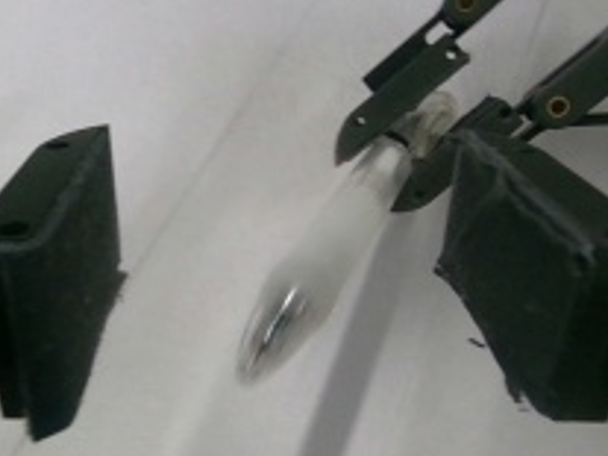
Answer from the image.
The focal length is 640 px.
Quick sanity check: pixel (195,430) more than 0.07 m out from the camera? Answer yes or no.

Yes.

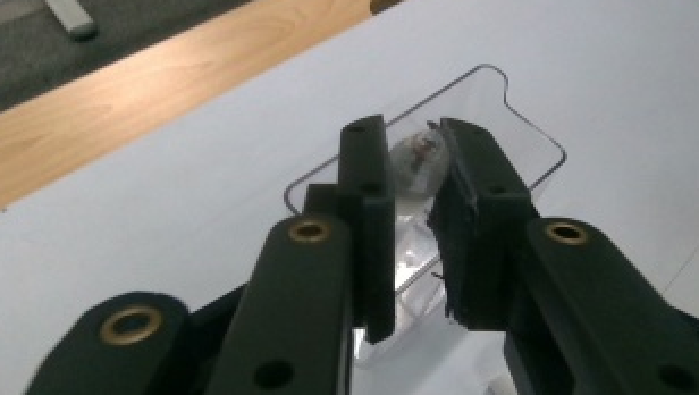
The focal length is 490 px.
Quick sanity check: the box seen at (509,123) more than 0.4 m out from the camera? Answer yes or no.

No.

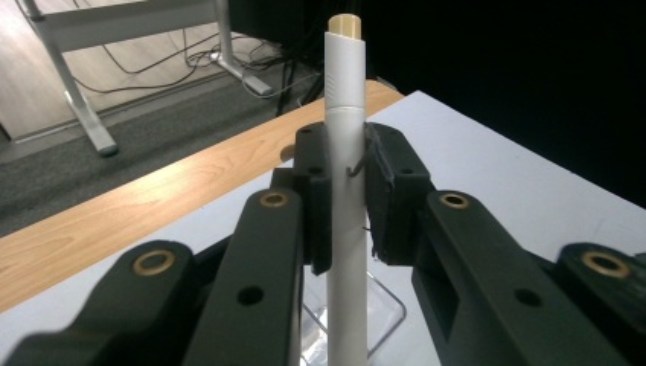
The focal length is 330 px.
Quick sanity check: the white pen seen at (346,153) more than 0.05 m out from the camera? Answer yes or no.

Yes.

